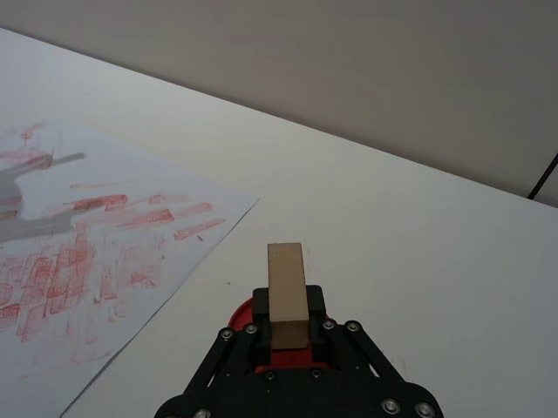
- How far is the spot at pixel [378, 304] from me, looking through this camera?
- About 22.3cm.
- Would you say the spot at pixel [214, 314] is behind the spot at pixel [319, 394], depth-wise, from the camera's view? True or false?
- True.
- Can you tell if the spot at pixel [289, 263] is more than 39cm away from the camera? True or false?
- False.
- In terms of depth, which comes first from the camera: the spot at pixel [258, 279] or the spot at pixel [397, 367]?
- Going with the spot at pixel [397, 367].
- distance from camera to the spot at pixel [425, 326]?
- 21.2cm from the camera.
